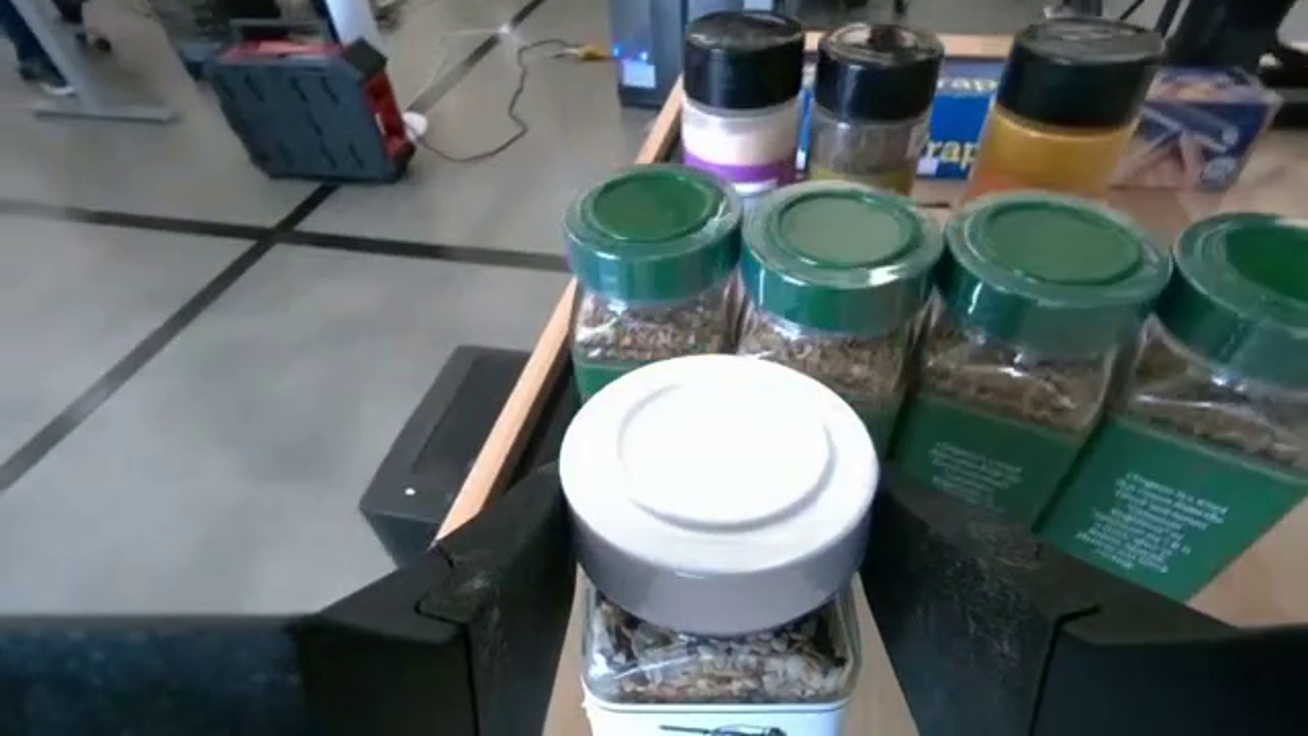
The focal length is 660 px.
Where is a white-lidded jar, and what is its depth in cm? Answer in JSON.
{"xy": [720, 469], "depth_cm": 8.8}
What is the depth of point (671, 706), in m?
0.09
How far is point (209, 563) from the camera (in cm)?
116.7
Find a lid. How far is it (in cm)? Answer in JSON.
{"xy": [650, 223], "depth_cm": 15.0}
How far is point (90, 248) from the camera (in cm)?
194.9
